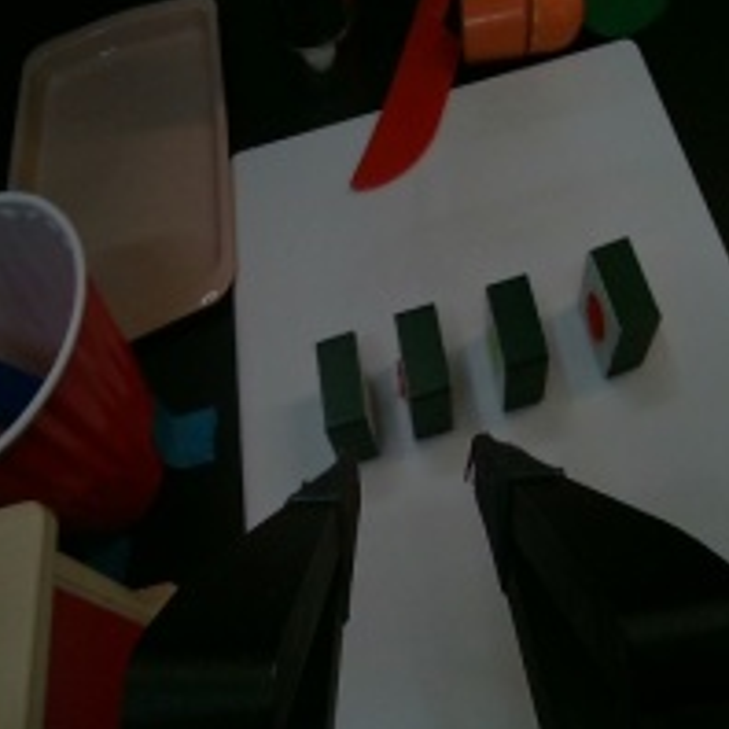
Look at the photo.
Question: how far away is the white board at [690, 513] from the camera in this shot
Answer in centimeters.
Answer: The camera is 21.0 centimeters from the white board at [690, 513].

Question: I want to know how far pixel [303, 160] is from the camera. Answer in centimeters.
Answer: The depth is 31.6 centimeters.

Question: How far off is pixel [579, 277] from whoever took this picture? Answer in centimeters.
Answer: The camera is 25.6 centimeters from pixel [579, 277].

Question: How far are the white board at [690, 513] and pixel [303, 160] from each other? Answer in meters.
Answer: Roughly 0.230 meters in a straight line.

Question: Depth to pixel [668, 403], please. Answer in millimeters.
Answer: It's 227 millimeters away.

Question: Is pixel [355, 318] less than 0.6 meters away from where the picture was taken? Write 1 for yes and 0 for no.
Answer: 1

